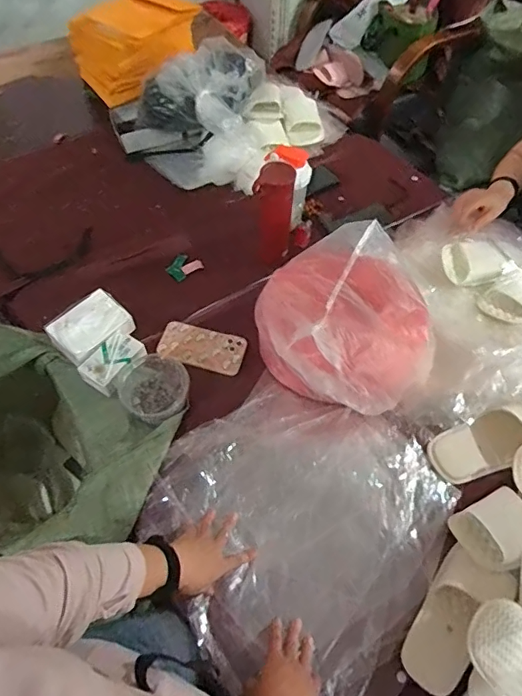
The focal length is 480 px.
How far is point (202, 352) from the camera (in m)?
0.920
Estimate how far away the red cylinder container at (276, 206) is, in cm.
98.0
